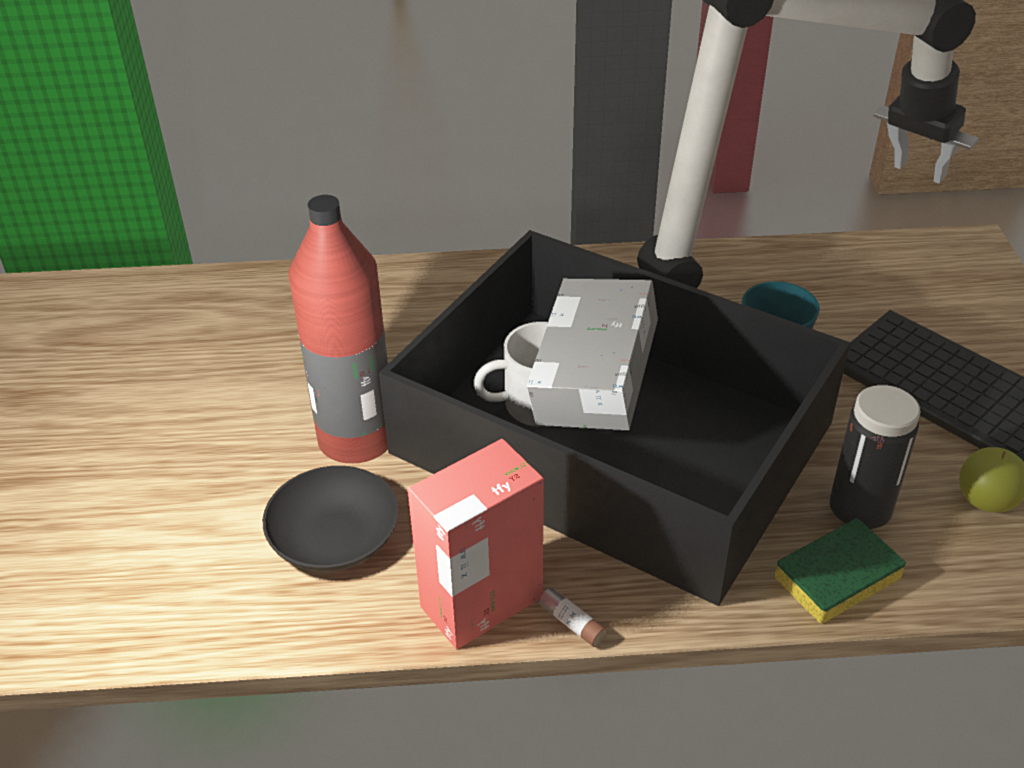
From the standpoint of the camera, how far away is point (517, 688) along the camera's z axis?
2.19 m

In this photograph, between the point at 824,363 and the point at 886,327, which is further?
the point at 886,327

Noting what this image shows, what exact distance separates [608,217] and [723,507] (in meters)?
1.71

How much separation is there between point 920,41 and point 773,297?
325mm

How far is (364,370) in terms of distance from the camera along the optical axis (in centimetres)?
123.3

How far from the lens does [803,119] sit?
3.68 meters

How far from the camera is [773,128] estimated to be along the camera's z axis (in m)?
3.64

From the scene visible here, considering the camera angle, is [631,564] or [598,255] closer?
[631,564]

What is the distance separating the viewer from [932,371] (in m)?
1.39

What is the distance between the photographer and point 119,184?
7.372 feet

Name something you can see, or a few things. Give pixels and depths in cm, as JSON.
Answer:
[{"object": "keyboard", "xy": [942, 381], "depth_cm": 137.6}, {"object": "bowl", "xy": [330, 518], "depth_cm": 125.1}]

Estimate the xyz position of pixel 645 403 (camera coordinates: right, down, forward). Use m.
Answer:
(0.153, 0.022, 1.376)

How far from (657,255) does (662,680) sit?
3.520ft

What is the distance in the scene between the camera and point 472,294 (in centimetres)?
134.7

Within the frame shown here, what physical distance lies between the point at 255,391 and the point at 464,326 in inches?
10.32

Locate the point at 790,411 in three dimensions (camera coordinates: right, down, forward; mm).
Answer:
(317, 31, 1363)

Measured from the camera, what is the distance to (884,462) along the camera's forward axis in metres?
1.16

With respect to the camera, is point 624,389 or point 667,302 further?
point 667,302
